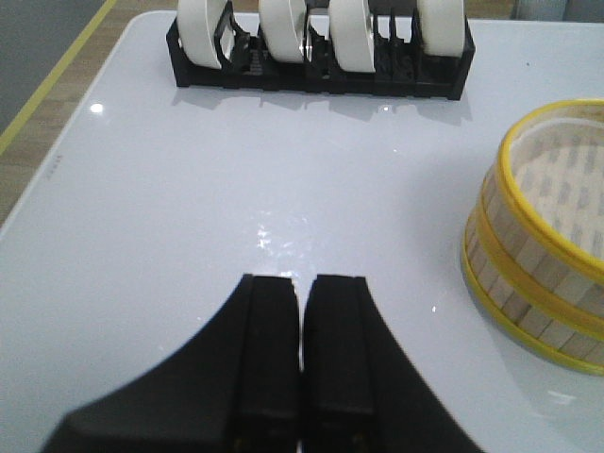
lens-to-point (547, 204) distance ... 39.1 cm
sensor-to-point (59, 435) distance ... 6.1 cm
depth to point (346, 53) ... 61.5 cm
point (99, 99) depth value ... 64.9 cm
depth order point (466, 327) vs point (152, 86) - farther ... Point (152, 86)
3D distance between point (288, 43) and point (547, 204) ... 38.8 cm
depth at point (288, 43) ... 62.2 cm
